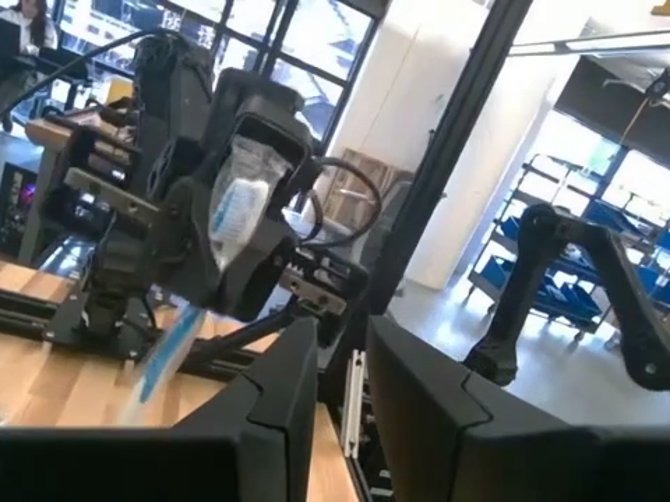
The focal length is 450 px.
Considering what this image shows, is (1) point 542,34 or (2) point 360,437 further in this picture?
(1) point 542,34

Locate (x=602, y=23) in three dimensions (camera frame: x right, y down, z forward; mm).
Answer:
(1954, -1674, 3440)

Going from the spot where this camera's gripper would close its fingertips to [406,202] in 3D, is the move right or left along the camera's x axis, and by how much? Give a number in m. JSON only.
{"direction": "right", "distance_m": 0.095}

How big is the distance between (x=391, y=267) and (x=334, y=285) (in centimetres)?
37.0

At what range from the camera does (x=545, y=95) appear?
157.33 inches

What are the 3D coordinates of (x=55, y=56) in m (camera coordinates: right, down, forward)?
(-2.110, -1.469, 3.253)

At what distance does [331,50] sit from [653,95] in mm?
3041

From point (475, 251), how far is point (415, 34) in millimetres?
2045

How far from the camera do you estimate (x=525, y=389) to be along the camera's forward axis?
10.824ft

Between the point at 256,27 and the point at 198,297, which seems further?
the point at 256,27

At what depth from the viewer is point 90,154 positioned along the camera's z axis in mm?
233

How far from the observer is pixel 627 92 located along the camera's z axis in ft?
14.595

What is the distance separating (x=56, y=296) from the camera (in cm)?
66.9

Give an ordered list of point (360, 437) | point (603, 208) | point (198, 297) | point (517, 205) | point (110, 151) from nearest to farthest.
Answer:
point (198, 297), point (110, 151), point (360, 437), point (517, 205), point (603, 208)

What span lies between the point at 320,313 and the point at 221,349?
0.416 m

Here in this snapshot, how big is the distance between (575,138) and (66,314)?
190.68 inches

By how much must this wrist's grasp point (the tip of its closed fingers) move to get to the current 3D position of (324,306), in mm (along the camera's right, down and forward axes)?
(-10, 14, 171)

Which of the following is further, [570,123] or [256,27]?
[570,123]

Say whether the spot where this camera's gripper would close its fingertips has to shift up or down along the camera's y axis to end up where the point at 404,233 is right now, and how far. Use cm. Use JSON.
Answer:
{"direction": "up", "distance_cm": 4.4}

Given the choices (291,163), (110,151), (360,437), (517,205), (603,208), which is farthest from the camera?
(603,208)

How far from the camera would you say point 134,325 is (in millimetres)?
613

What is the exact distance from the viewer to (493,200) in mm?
4237

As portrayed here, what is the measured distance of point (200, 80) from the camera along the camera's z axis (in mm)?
477

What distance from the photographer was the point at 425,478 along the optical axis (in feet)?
0.233

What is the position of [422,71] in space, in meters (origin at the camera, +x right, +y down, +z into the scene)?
(0.782, -1.623, 4.157)

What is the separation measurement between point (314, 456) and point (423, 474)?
573 millimetres

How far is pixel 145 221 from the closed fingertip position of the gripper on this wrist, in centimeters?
17.0
